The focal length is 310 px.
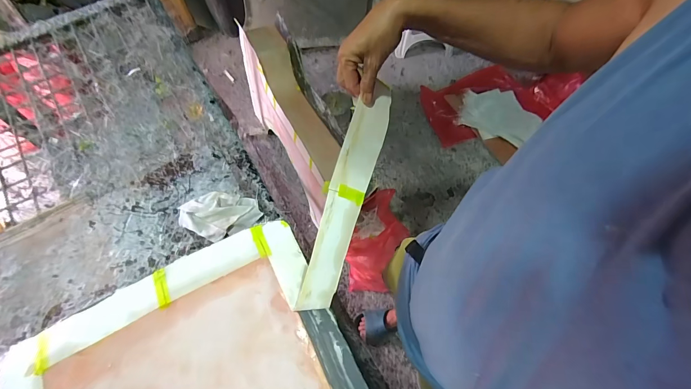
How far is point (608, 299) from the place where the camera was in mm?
196

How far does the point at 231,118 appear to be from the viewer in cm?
141.4

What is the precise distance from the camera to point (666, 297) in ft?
0.558

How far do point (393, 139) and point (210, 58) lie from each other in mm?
1149

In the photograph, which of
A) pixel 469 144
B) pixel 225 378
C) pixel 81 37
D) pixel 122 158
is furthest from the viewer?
pixel 469 144

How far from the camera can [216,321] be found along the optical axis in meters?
0.458

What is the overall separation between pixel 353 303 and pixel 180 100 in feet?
3.223

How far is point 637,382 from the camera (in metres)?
0.185

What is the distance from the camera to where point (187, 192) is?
71.8 cm

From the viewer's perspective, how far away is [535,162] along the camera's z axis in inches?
9.70

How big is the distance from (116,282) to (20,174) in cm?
38.6

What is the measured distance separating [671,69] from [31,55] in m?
1.239

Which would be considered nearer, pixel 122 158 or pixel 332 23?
pixel 122 158

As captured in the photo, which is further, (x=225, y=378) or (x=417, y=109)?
(x=417, y=109)

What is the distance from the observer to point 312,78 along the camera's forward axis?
1791 millimetres

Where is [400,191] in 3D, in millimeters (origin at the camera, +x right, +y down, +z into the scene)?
(261, -15, 1496)

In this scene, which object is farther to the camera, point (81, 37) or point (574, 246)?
point (81, 37)

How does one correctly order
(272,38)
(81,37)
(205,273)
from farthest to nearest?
(272,38), (81,37), (205,273)

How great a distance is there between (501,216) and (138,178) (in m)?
0.771

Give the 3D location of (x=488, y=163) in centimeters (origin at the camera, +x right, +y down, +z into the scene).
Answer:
(71.4, -15.4, 157.3)

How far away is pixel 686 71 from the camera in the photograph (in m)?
0.169

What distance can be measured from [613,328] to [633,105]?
0.136m

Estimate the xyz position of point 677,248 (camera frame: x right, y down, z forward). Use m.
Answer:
(0.169, 0.028, 0.160)
